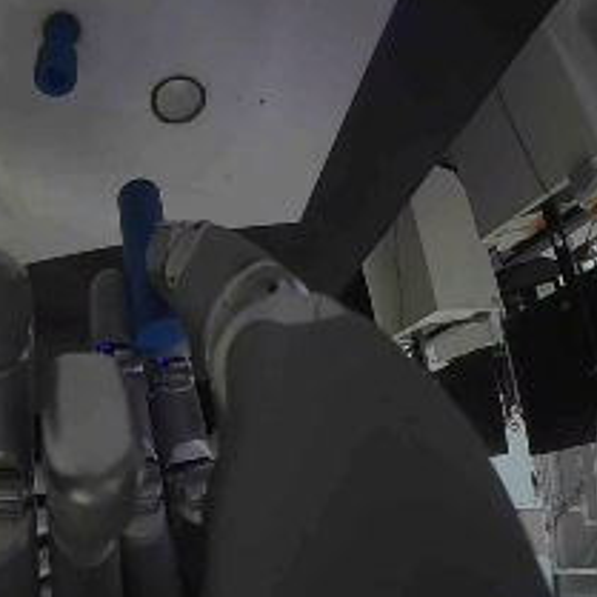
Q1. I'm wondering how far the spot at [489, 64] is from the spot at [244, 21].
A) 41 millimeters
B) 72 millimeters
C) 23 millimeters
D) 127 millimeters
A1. D)

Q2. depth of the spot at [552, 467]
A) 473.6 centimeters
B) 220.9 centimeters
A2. B)

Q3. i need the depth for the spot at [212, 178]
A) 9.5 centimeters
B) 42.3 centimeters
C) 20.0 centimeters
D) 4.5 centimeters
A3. C)

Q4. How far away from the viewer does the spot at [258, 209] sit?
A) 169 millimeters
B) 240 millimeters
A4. B)

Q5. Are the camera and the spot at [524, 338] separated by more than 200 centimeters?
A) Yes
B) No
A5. B)

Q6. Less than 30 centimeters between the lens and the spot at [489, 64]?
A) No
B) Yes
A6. B)

